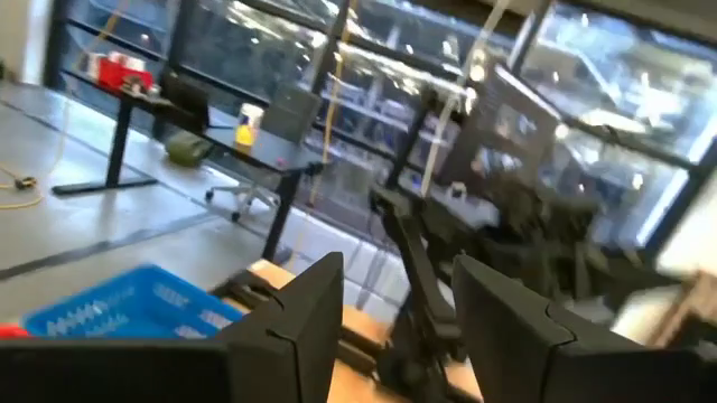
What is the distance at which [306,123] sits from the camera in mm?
2081

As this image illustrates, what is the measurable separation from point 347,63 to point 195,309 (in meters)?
2.387

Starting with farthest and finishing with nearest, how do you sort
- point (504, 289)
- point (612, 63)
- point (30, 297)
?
point (612, 63), point (30, 297), point (504, 289)

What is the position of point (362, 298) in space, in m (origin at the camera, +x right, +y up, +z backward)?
(0.004, -0.483, -1.880)

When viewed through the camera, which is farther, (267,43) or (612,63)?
(267,43)

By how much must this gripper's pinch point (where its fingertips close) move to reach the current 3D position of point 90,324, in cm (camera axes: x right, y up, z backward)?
(-23.2, -7.8, -18.3)

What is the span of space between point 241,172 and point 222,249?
86.7 centimetres

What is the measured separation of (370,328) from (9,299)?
1295mm

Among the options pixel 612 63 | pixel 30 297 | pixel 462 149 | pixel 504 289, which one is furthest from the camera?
pixel 612 63

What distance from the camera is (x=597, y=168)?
7.286ft

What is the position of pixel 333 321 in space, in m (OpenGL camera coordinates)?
(-0.007, -0.028, -0.087)

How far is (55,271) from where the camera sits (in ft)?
4.486

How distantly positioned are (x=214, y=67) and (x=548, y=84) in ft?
7.499

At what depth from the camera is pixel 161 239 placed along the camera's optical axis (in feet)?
5.779

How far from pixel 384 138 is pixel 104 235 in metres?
1.697

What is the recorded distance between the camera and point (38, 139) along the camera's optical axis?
234.1 centimetres

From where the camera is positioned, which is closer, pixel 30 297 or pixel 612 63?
pixel 30 297

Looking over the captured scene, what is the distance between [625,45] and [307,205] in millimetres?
2203

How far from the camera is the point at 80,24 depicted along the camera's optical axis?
9.314 ft

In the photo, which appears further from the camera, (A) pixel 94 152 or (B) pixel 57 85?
(B) pixel 57 85

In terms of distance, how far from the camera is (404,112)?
242.6 centimetres

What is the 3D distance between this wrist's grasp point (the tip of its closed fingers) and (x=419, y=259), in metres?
0.476

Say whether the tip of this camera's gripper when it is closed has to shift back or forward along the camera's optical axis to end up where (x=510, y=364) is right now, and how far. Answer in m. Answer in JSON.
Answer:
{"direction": "back", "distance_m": 0.037}

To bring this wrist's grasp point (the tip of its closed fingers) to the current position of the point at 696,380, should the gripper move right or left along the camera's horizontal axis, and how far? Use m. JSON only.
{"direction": "right", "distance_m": 0.024}

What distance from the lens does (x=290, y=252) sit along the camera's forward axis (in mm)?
2016

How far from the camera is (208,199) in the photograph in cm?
226.7

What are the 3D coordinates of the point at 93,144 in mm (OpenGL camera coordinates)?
(-1877, 422, -2512)
